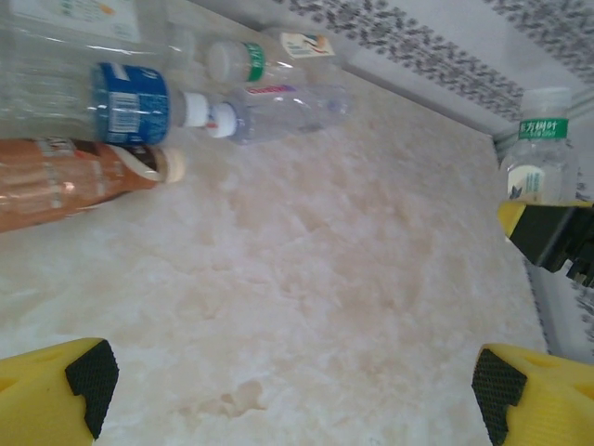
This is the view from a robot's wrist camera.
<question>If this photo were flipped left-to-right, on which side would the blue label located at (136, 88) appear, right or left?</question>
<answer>right</answer>
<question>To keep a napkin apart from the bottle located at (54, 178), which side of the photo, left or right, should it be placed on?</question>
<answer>right</answer>
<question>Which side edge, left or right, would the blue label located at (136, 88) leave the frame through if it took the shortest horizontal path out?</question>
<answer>left</answer>
